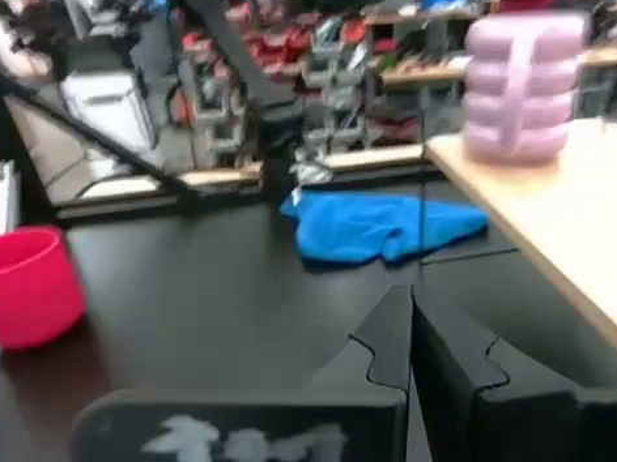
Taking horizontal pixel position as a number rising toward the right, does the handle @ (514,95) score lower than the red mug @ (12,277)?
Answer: no
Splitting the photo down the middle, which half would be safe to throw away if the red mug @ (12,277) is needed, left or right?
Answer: right
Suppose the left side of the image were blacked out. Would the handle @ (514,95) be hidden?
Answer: no
